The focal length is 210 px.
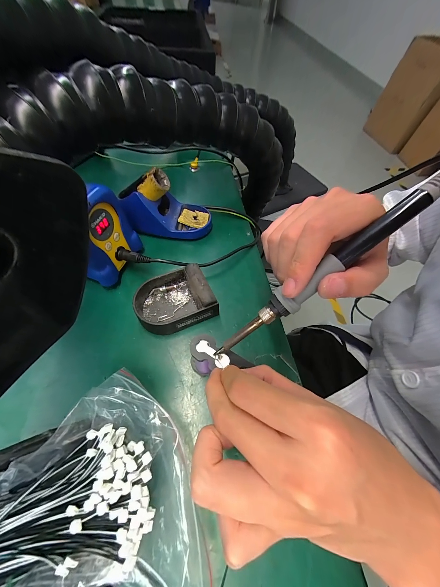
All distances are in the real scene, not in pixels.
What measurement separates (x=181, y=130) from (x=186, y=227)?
14.0 centimetres

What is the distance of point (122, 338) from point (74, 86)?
280 millimetres

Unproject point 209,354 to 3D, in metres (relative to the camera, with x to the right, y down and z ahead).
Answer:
(-0.010, 0.054, 0.188)

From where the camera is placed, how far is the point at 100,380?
0.243m

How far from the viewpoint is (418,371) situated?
25.0 centimetres

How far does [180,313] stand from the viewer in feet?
0.937

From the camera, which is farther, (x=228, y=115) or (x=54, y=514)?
(x=228, y=115)

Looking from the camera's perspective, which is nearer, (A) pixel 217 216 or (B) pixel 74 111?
(B) pixel 74 111

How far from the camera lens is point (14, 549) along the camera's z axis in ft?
0.489

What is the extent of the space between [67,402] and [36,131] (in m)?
0.286

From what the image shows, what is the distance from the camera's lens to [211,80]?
1.867 feet

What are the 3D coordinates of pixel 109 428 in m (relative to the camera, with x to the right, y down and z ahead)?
(-0.087, 0.106, 0.165)

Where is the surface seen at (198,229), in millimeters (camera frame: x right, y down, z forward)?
(-37, -109, 360)

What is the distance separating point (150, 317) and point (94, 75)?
0.888 ft

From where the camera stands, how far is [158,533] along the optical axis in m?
0.149

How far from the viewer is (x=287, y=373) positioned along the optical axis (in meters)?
0.258

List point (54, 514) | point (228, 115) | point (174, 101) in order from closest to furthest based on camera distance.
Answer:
point (54, 514) < point (174, 101) < point (228, 115)

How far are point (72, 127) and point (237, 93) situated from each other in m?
0.586

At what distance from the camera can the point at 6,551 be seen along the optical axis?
149mm

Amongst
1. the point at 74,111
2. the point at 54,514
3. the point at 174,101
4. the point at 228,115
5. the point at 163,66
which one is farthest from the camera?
the point at 163,66

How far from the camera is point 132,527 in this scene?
0.143 metres

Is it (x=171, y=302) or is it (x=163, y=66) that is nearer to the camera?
(x=171, y=302)

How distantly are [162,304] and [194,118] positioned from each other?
0.281 meters
